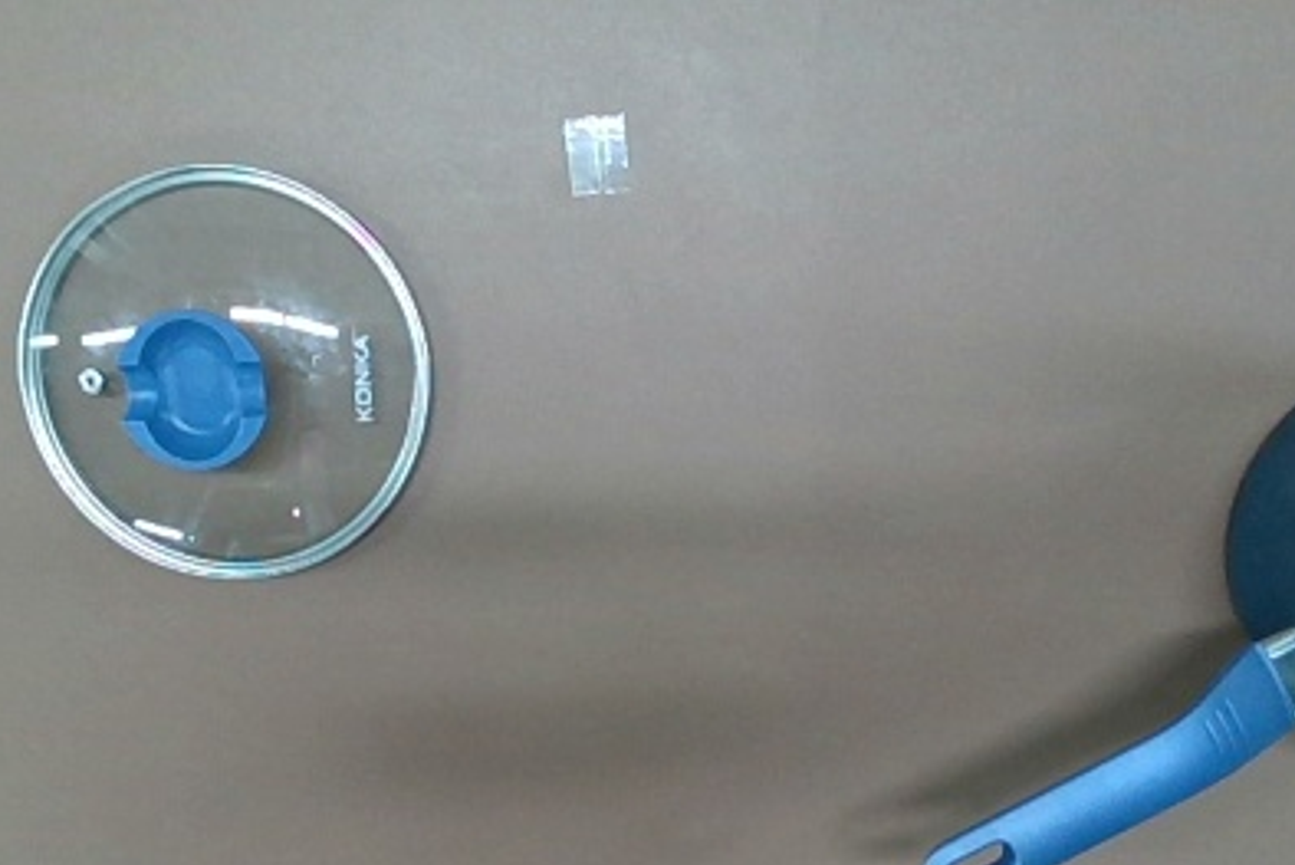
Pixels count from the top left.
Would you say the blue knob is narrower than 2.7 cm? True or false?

False.

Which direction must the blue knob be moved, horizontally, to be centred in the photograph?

right

